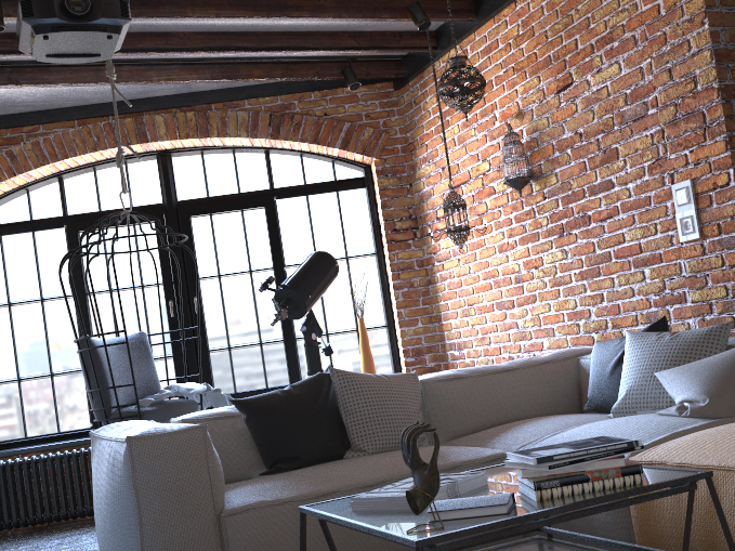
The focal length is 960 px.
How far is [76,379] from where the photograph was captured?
4248 cm

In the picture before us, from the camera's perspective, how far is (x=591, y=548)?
8.23ft

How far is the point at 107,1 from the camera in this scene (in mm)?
3727

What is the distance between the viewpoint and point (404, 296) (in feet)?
21.6

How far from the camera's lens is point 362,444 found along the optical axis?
373 cm

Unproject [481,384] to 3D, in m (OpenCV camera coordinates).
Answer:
(0.51, 0.49, 4.26)

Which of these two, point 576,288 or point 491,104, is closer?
point 576,288

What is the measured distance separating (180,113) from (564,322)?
305cm

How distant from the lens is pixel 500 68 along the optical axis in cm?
545

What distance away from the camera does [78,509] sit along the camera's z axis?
6.03 meters

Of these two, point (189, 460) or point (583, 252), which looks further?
point (583, 252)

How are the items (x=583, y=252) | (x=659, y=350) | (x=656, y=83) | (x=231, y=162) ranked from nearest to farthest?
(x=659, y=350) < (x=656, y=83) < (x=583, y=252) < (x=231, y=162)

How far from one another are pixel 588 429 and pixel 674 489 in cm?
126

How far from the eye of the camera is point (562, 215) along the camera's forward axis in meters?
5.04

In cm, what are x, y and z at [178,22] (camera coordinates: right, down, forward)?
(-103, -138, 527)

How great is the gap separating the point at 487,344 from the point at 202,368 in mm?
2052

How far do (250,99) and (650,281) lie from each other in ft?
10.8

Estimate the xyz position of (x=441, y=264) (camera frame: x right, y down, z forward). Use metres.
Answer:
(0.49, -0.07, 6.38)

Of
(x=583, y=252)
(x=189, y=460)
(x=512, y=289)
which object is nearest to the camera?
(x=189, y=460)

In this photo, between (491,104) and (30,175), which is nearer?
(491,104)

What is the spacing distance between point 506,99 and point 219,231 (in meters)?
39.7

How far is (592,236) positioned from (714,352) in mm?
1395

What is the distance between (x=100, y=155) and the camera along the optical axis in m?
6.58
